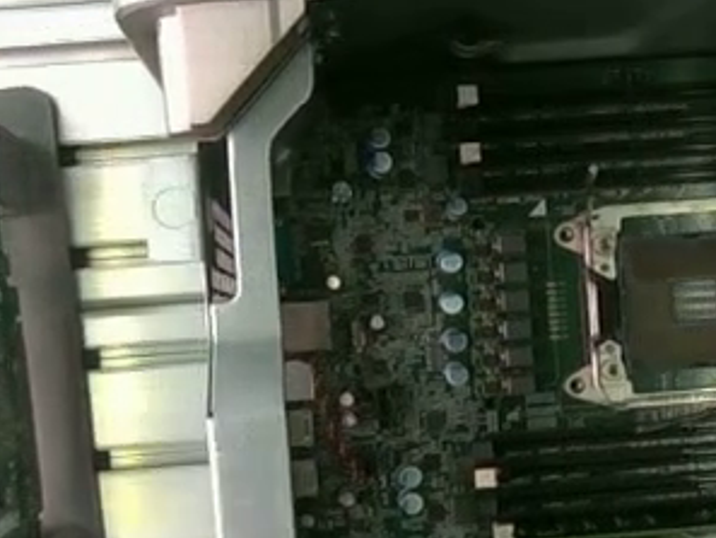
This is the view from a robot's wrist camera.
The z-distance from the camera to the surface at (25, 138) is 14.2 in.
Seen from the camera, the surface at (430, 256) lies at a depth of 13.9 in.
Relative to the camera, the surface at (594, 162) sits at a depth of 14.0 in.
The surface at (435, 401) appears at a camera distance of 13.8 in.
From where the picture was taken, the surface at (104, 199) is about 14.7 in away.
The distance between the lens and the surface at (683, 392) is 13.9 in.
